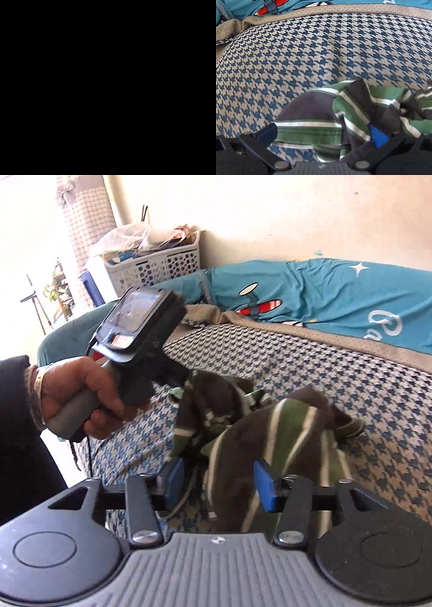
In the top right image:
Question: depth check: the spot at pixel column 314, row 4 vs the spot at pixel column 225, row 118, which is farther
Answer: That's the spot at pixel column 314, row 4.

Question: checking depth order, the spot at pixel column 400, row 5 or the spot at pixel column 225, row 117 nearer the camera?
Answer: That would be the spot at pixel column 225, row 117.

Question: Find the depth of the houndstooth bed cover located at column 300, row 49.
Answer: About 27 centimeters.

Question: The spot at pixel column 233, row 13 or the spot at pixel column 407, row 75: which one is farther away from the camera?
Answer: The spot at pixel column 233, row 13 is more distant.

